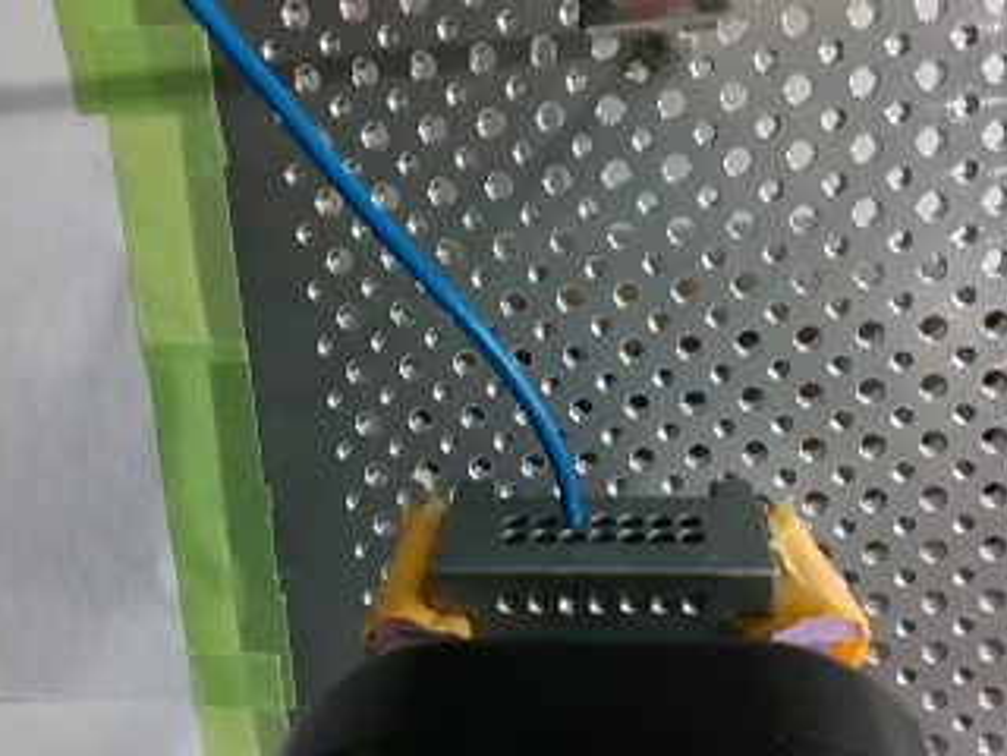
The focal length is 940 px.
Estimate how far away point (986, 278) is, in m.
0.311
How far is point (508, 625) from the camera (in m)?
0.113
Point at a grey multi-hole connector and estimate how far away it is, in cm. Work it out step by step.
Position in the image: (656, 574)
Edge pixels: (435, 564), (772, 559)
Apparent size = √((772 - 435)² + (564 - 559)²) = 337 px
Physical size ≈ 4.0 cm
Distance from the camera = focal length · physical size / apparent size = 940 · 4.0 / 337 = 11.2 cm
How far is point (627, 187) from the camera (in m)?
0.315
